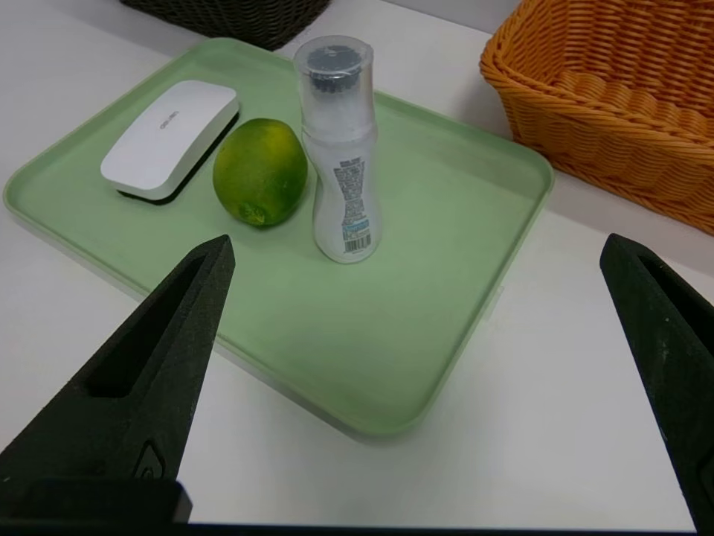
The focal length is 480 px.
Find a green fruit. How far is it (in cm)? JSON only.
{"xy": [259, 172], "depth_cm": 32.3}
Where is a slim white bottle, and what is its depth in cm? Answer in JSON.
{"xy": [335, 56], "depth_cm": 23.2}
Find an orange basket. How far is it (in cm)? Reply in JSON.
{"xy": [672, 95], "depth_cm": 42.9}
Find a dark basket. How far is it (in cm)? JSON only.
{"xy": [262, 23], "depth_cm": 46.9}
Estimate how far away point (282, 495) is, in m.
0.265
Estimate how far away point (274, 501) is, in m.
0.264
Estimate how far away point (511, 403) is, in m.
0.292
